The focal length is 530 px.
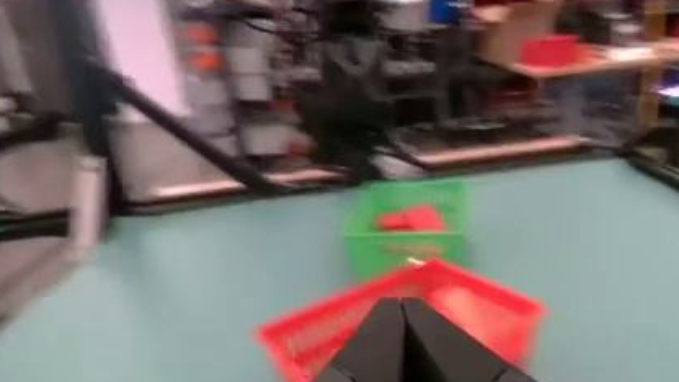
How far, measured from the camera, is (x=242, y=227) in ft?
2.23

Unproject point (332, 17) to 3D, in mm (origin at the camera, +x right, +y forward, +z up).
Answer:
(-8, 572, 184)

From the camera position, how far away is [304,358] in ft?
1.13

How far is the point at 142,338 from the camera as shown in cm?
44.8

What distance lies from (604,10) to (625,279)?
2.77m

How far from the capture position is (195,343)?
42.9 centimetres

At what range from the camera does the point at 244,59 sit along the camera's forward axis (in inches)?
108.57

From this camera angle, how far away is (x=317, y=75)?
22.19 inches

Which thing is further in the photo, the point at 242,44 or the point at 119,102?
the point at 242,44

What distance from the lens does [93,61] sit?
703 mm

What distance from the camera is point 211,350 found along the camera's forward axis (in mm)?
418

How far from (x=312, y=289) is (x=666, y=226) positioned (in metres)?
0.36

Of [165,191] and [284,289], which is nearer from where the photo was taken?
[284,289]

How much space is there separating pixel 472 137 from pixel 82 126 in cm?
363.2

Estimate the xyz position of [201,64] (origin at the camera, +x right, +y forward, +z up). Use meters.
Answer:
(-0.714, 2.783, 0.651)

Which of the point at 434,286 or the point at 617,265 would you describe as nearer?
the point at 434,286

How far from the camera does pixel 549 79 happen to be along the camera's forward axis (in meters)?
2.35

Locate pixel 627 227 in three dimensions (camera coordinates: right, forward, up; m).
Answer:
(0.296, 0.533, -0.038)

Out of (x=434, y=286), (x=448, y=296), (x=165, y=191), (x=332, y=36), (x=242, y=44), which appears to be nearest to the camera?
(x=448, y=296)

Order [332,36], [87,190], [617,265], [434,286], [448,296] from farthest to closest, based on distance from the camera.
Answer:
[87,190], [332,36], [617,265], [434,286], [448,296]

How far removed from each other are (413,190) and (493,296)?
26.3 cm

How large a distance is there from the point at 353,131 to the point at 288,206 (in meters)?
0.14

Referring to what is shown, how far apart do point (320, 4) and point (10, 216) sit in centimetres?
58.6
